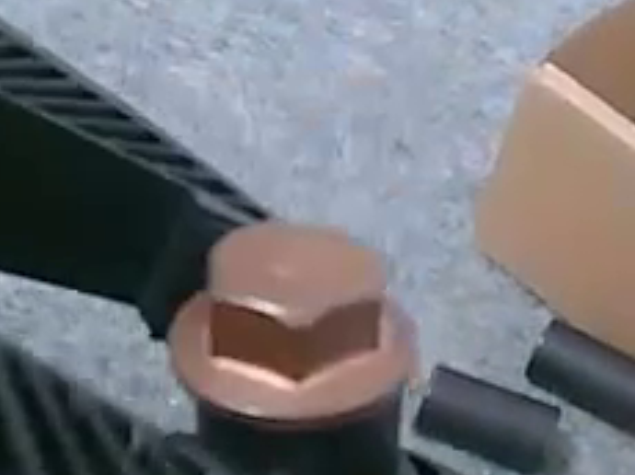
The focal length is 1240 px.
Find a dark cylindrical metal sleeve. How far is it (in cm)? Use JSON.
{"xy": [467, 412], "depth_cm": 31.3}
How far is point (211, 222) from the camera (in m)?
0.118
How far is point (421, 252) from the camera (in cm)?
36.7
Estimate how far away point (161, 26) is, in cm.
41.3
